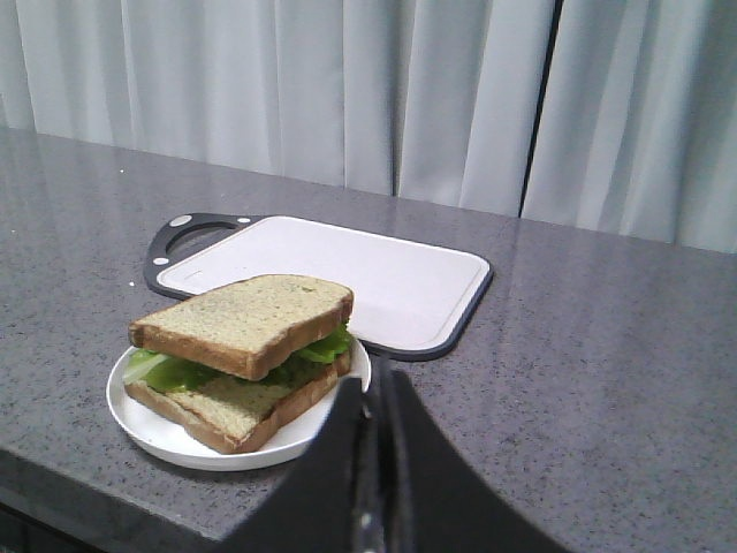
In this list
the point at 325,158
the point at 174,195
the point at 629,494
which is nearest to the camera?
the point at 629,494

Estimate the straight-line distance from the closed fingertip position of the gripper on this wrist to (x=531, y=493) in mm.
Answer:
271

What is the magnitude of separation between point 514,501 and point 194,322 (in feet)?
0.766

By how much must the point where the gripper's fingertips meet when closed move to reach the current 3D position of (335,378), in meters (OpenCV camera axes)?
(-0.025, 0.054, 0.305)

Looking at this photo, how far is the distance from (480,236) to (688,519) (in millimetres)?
453

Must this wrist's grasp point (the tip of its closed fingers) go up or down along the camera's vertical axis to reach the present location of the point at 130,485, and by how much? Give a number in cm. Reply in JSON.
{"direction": "down", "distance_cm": 9.9}

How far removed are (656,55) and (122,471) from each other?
2.344 ft

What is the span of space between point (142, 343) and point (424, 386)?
208 millimetres

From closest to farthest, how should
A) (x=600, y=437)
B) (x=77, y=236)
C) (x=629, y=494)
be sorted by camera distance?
(x=629, y=494) < (x=600, y=437) < (x=77, y=236)

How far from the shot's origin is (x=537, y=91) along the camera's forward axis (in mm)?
756

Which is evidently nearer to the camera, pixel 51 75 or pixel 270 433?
pixel 270 433

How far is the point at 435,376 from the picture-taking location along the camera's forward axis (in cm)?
45.2

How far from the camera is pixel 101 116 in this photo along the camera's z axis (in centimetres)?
106.5

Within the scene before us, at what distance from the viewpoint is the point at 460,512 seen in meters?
0.068

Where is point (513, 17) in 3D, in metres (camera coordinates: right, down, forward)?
(0.188, -0.311, 0.725)

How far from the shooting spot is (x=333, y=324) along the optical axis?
1.321 feet

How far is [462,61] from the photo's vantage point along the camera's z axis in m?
0.788

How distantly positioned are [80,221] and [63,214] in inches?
1.44

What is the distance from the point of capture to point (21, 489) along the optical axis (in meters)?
0.366

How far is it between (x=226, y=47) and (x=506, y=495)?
0.807 metres

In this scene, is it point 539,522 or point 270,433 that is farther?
point 270,433

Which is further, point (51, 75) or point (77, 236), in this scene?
point (51, 75)

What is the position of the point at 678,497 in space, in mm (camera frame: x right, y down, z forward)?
(191, 143, 349)

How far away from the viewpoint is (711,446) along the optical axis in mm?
392

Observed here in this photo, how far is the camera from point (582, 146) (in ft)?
2.510

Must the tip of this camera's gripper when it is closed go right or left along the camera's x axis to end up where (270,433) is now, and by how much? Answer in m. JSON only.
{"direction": "left", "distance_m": 0.064}

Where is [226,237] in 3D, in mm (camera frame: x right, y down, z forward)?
(-167, -30, 681)
